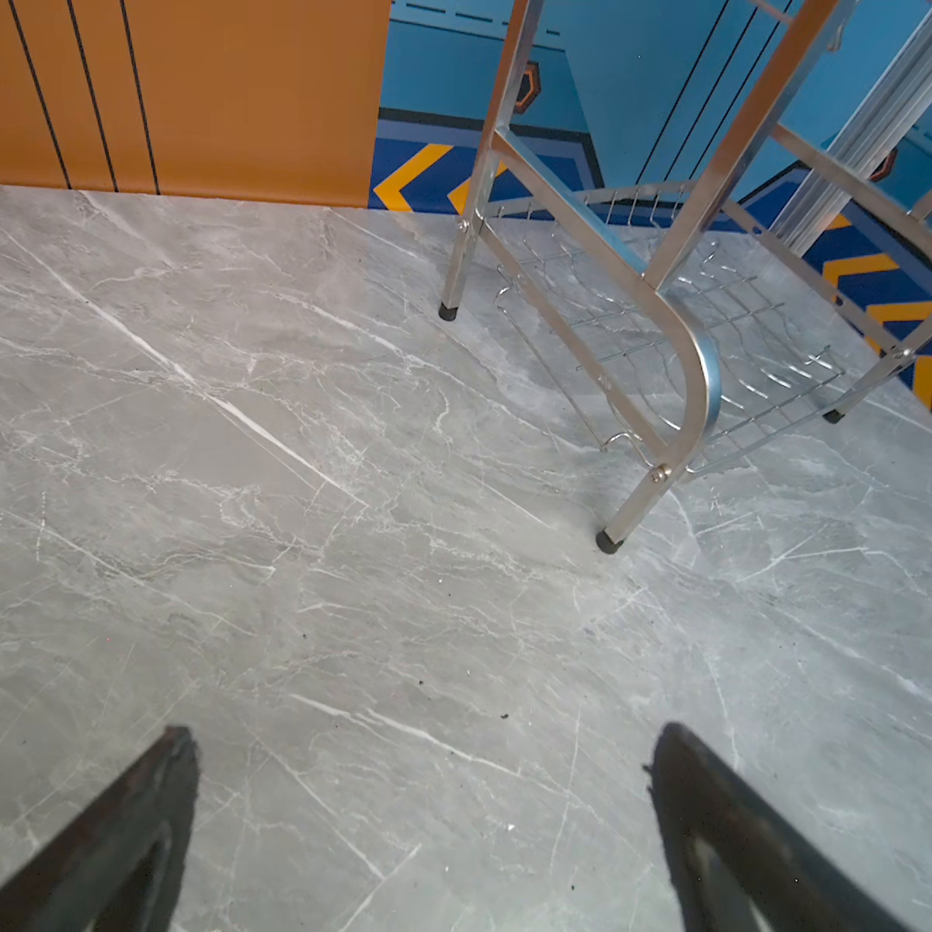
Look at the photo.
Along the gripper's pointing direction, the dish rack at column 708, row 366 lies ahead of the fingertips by 7.5 in.
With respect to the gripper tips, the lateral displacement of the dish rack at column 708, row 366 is 5.5 in right.
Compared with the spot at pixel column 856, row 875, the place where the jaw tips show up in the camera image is higher.
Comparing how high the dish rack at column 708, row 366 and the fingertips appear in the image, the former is higher.
